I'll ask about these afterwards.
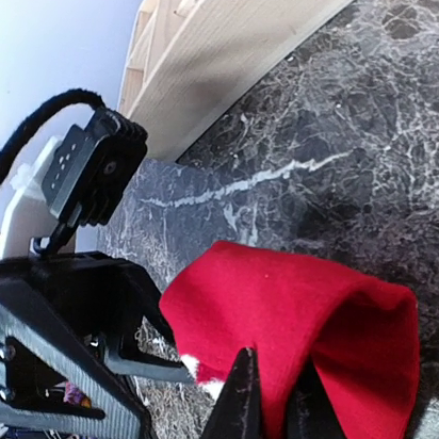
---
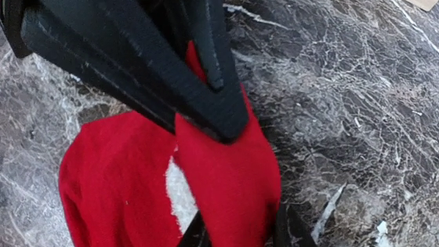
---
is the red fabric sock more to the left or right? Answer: left
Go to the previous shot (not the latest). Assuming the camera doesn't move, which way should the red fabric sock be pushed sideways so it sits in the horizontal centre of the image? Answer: left
